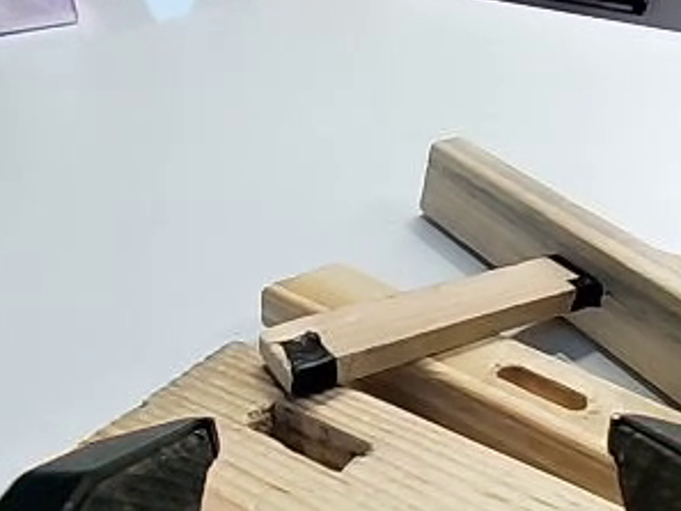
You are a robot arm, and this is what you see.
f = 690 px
Input: i need the depth for the spot at (661, 319)
A. 23.0 centimeters
B. 11.4 centimeters
Output: A
Input: How do the spot at (331, 425) and the spot at (370, 237) compare, which is closer to the camera?
A. the spot at (331, 425)
B. the spot at (370, 237)
Output: A
Input: am i right that the spot at (645, 450) is further from camera than the spot at (588, 431)
A. Yes
B. No
Output: B
Input: Depth estimate for the spot at (597, 276), please.
A. 53.0 centimeters
B. 25.5 centimeters
Output: B
Input: Given 69 centimeters, is the spot at (489, 234) nearer the camera than that?
A. No
B. Yes
Output: B
